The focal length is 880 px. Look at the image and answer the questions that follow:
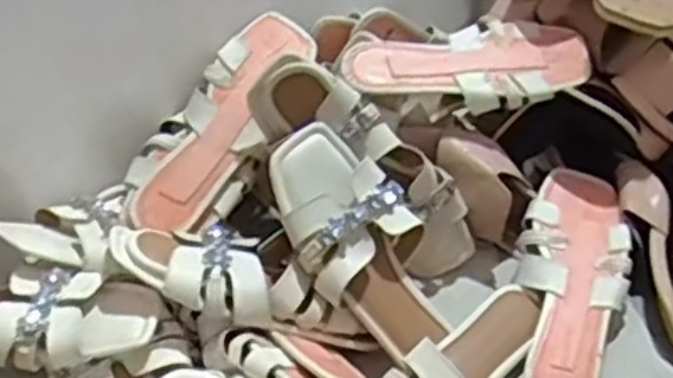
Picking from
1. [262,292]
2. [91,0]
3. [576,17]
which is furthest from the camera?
[576,17]

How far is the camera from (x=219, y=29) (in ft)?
2.642

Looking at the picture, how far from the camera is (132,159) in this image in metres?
0.798

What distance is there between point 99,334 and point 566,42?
1.599 feet

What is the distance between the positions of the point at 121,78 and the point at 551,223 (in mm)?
400

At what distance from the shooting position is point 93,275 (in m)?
0.711

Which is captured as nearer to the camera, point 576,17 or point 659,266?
point 659,266

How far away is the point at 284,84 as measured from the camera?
2.419 feet

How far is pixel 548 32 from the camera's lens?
823 millimetres

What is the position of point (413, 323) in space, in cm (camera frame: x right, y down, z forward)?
(6.4, 11.0, 72.5)

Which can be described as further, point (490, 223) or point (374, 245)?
point (490, 223)

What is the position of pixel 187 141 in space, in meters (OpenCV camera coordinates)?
(-0.128, -0.042, 0.778)

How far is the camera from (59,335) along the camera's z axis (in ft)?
2.177

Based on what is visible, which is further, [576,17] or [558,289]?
[576,17]

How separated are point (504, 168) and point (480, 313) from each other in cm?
13.9

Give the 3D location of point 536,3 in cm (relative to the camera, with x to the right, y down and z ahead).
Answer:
(20.2, -18.8, 87.4)

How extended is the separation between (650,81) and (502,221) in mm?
182

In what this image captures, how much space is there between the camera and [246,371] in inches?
26.09

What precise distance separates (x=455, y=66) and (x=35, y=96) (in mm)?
361

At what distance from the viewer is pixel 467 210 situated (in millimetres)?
799

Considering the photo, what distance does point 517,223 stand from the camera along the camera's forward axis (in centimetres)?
80.2

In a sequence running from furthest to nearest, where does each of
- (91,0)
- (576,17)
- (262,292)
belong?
(576,17), (91,0), (262,292)

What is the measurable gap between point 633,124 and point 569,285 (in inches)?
6.25
